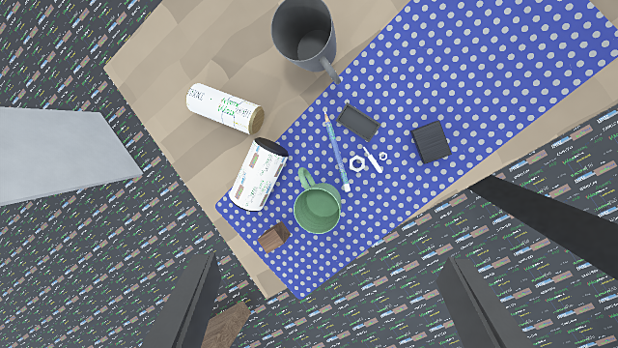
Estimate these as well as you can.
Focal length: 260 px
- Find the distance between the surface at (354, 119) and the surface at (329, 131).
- Around 48 millimeters
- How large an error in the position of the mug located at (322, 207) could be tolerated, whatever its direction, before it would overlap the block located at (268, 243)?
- Around 58 millimeters
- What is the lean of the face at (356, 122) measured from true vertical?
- Around 90°
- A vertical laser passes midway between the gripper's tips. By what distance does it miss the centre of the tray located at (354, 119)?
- Around 58 millimeters
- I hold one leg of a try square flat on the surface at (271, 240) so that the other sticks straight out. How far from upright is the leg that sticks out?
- Around 0°
